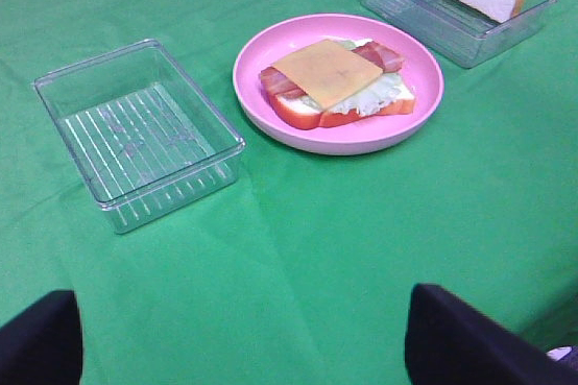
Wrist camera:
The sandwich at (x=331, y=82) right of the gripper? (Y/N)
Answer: Y
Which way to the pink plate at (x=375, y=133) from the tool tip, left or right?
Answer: right
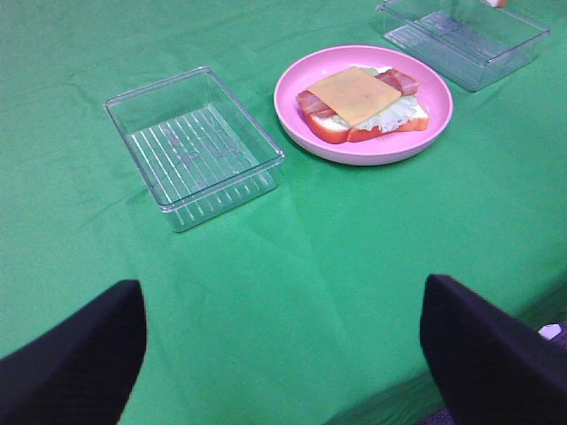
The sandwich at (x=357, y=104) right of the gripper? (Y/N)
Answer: Y
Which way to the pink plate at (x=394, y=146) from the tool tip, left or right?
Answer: right
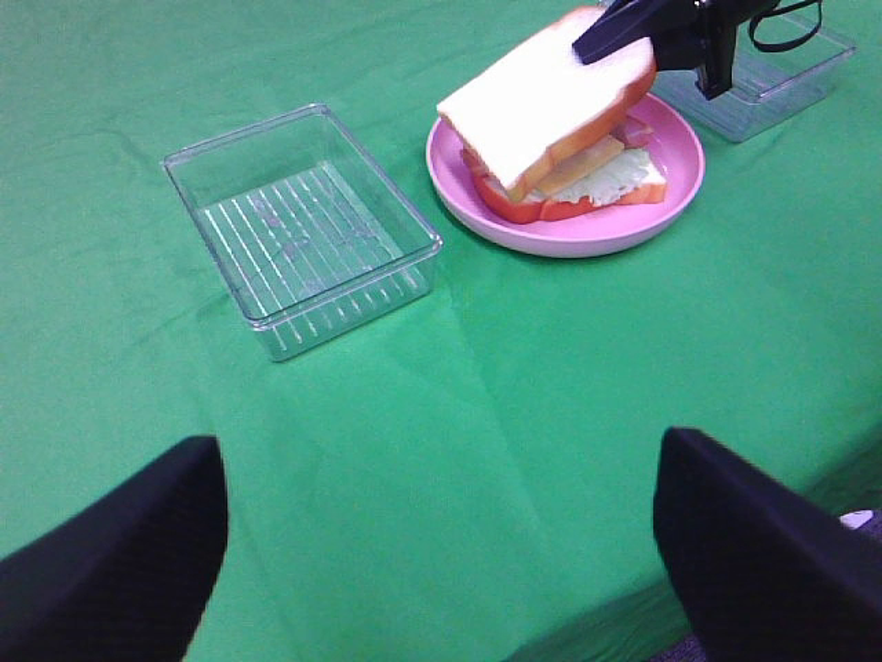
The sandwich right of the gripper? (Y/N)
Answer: Y
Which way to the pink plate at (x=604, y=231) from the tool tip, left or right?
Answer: right
